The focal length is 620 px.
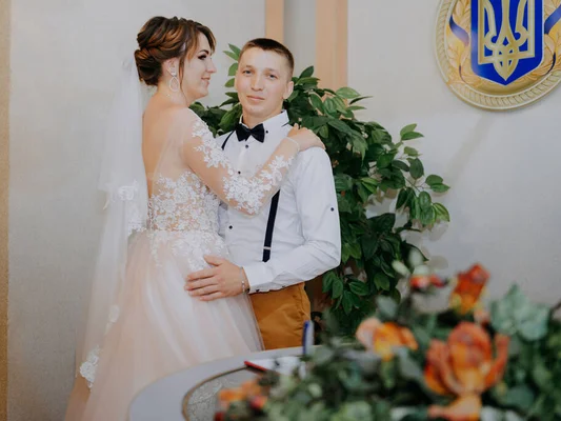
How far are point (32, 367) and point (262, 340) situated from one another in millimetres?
1265

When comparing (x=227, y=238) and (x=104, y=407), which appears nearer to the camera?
(x=104, y=407)

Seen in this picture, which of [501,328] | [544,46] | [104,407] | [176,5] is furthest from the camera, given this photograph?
[176,5]

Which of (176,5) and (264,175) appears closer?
(264,175)

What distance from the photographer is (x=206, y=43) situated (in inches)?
89.4

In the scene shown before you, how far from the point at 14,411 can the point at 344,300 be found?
157 cm

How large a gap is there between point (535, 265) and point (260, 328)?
133 centimetres

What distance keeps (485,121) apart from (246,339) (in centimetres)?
161

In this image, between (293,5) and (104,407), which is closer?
(104,407)

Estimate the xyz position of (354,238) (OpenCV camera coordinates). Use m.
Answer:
(0.34, 0.13, 2.87)

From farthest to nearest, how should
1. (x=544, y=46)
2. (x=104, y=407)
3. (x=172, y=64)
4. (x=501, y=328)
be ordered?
(x=544, y=46), (x=172, y=64), (x=104, y=407), (x=501, y=328)

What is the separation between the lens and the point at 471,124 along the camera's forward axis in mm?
3025

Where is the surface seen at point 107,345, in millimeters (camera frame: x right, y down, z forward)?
(-553, 433, 1998)

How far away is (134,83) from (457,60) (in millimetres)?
1654

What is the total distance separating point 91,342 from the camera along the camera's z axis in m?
2.12

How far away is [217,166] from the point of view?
6.76ft

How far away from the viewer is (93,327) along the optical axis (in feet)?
6.99

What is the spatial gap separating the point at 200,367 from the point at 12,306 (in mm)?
1737

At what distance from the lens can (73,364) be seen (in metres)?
2.99

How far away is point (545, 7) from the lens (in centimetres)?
275

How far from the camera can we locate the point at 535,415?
26.7 inches

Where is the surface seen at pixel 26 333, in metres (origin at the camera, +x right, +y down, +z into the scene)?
(-1.17, 0.56, 2.86)

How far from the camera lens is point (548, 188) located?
108 inches
